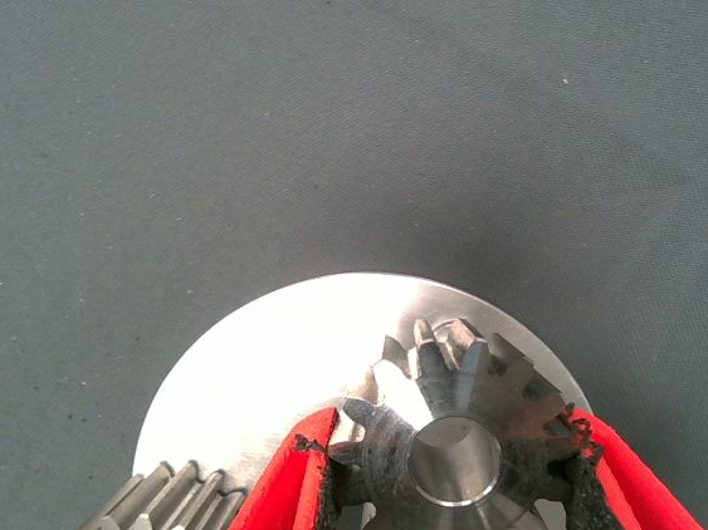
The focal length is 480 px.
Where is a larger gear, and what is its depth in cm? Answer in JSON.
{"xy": [468, 432], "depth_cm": 7.7}
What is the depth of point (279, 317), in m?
0.130
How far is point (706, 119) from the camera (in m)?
0.133
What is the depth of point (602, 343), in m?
0.140
